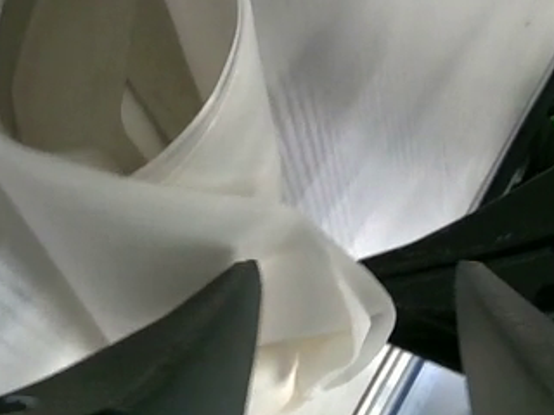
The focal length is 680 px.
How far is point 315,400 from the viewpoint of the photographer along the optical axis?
0.311 metres

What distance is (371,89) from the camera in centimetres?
25.0

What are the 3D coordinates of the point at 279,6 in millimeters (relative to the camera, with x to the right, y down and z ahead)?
(-1, -54, 184)

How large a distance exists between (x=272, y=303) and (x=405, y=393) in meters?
0.294

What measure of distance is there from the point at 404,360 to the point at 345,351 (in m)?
0.244

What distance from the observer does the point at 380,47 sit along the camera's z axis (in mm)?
245

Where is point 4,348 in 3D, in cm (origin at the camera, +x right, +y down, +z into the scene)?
(-5.5, 2.8, 14.3)

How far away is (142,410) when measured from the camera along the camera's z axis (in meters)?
0.076

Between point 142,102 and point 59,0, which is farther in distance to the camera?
point 142,102

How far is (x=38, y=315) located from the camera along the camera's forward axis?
0.148 metres

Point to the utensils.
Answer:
(83,31)

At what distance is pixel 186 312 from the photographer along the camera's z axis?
0.374ft

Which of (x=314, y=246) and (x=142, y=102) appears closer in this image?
(x=142, y=102)

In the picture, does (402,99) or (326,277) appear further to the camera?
(402,99)

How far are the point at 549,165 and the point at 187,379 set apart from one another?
1.453 ft

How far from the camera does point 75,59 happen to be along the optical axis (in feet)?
0.426

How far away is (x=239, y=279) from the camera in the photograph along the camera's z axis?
5.24 inches

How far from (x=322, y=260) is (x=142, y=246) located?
0.051 metres
